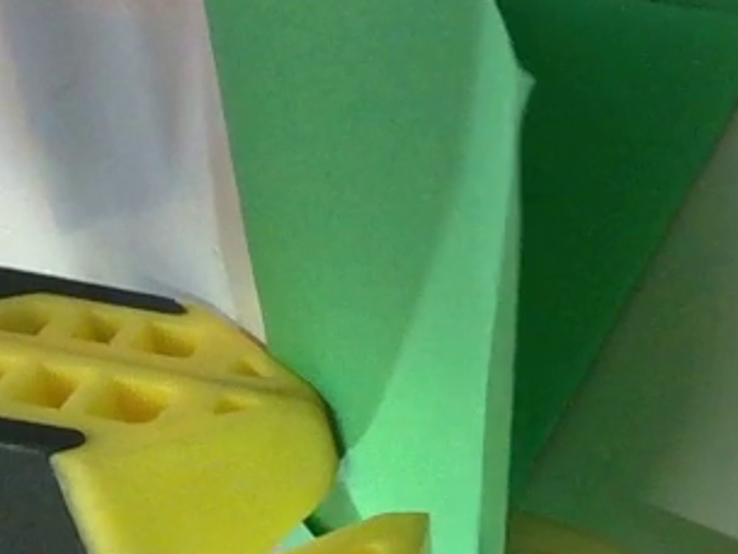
Figure out the depth difference between the spot at (176, 543) and the closer spot at (355, 54)
=> About 2.8 centimeters.
how far is the sheet located at (377, 120) from the spot at (629, 389) in real life
=> About 4.1 centimeters.
How far back from the lens is the sheet located at (377, 120)?
=> About 10.8 centimeters.
how far away is the spot at (355, 54) from the spot at (695, 521)
=> About 6.1 centimeters.
Need depth of the spot at (472, 120) from the camera.
=> About 9.4 centimeters.
how far the spot at (472, 120) from the spot at (595, 270)
=> About 2.0 centimeters.
Quick one: depth of the spot at (629, 389)?
=> About 9.2 centimeters.
